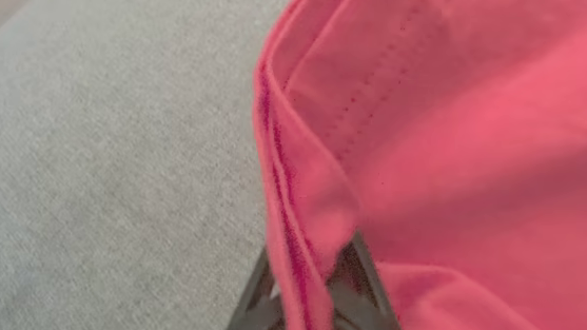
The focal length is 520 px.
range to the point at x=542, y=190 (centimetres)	13.9
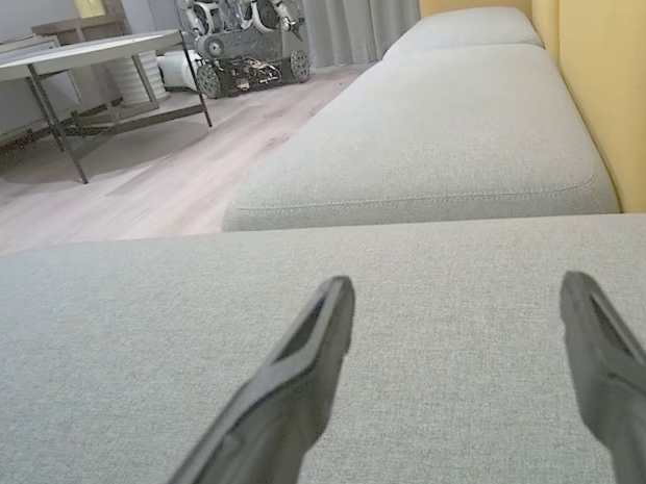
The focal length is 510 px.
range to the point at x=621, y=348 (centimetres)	7.9
